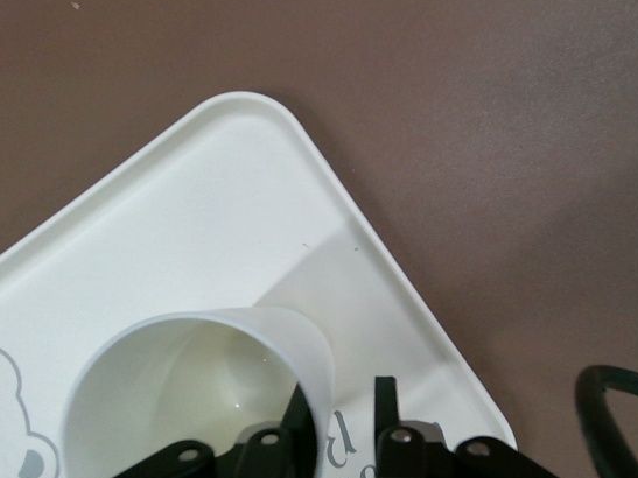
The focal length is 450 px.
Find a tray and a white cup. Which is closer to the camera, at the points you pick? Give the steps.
Tray: pixel (229, 213), depth ~ 21.2 cm
White cup: pixel (184, 374), depth ~ 19.0 cm
Depths: 19.0 < 21.2
Closer: white cup
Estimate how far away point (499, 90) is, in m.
0.205
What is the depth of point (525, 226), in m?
0.203
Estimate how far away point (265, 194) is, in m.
0.210
